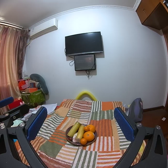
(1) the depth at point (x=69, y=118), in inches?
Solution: About 24.6 inches.
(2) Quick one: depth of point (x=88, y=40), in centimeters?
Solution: About 135.6 centimeters.
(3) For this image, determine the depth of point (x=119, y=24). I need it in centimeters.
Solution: About 122.0 centimeters.
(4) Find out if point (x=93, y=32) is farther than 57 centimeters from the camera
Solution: Yes.
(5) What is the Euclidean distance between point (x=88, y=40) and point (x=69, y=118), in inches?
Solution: About 53.2 inches.
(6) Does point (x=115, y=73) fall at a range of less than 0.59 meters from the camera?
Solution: No.
